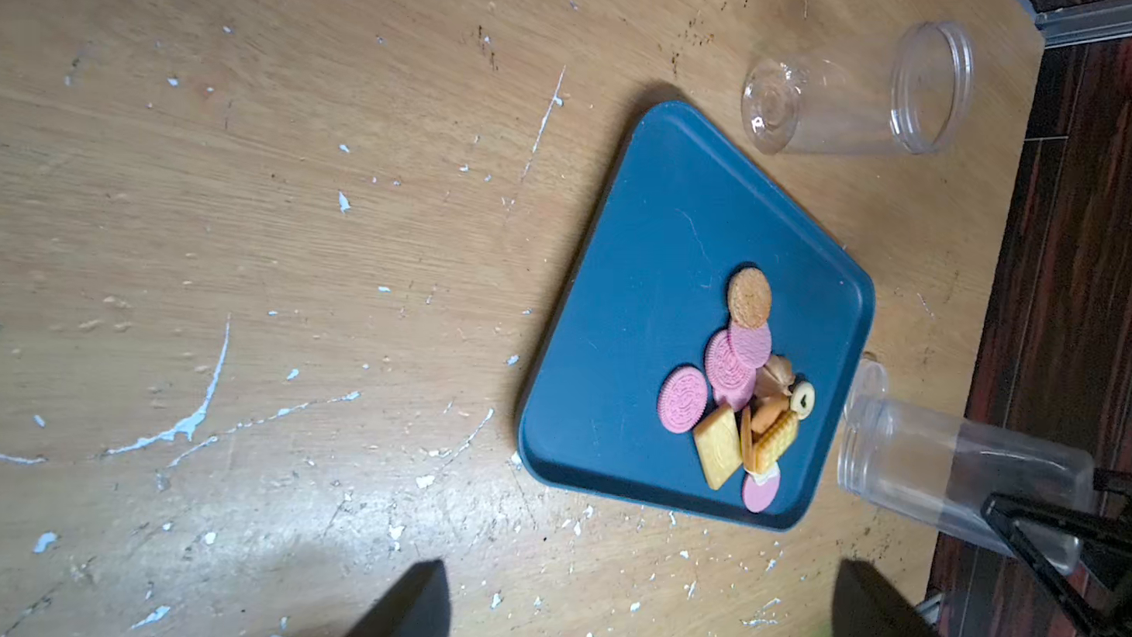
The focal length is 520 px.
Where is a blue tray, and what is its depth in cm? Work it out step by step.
Location: (693, 218)
Endpoints: (646, 503), (771, 182)
Size in pixels = sqrt((771 - 646)^2 + (503 - 182)^2) = 344 px
Actual size: about 22.7 cm
Distance = focal length * actual size / size in pixels = 520 * 22.7 / 344 = 34.3 cm
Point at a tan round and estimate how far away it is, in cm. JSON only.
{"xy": [750, 299], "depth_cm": 37.6}
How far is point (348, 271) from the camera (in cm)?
22.7
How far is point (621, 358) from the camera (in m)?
0.322
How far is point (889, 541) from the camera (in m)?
0.607
